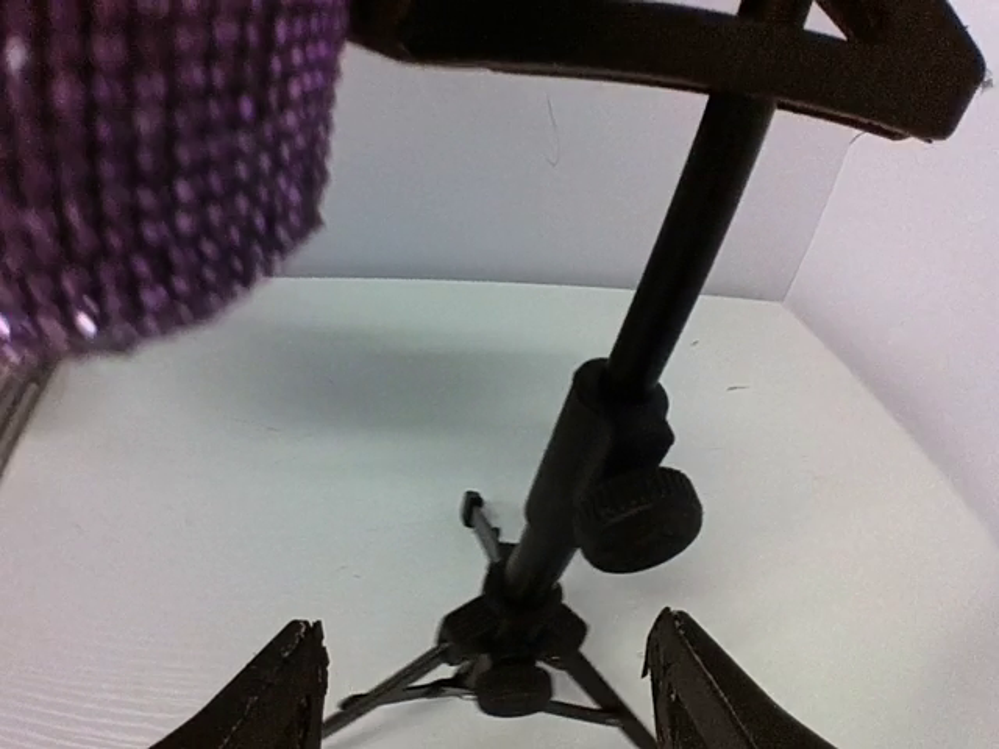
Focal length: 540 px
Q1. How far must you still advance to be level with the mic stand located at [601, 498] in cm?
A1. about 1.9 centimetres

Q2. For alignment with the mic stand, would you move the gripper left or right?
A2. right

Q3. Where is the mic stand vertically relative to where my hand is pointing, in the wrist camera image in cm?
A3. up 2.2 centimetres

